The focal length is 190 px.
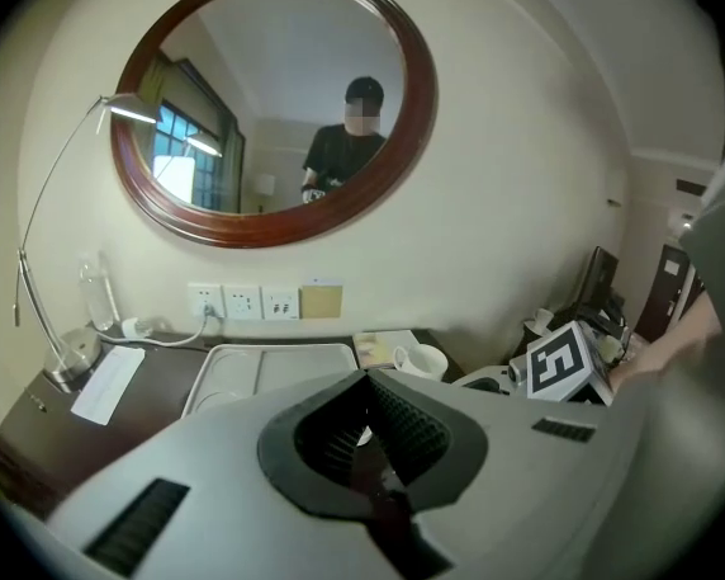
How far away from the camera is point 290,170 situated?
0.331 metres

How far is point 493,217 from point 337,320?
58.4 centimetres

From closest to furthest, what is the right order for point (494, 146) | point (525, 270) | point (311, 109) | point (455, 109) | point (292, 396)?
point (292, 396) → point (311, 109) → point (455, 109) → point (494, 146) → point (525, 270)

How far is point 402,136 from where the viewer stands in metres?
0.348

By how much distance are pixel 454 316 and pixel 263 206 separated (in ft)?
2.193

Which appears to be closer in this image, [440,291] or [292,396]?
[292,396]

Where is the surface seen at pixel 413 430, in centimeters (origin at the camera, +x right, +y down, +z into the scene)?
(2.1, 6.0, 7.0)

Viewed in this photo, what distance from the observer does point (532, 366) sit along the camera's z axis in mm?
144

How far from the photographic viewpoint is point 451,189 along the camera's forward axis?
1.462ft

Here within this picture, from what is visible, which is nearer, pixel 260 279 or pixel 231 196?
pixel 231 196

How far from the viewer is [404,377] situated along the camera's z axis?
0.100m

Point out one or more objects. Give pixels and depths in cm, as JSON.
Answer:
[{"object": "tray", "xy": [274, 364], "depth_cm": 38.3}]

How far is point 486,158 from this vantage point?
1.395 ft

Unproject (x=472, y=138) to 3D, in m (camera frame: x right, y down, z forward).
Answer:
(0.308, -0.416, 0.393)

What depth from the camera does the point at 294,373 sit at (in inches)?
14.82

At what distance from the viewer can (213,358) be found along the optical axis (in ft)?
1.125

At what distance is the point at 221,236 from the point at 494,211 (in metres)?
0.757

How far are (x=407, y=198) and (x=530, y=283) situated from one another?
30.29 inches
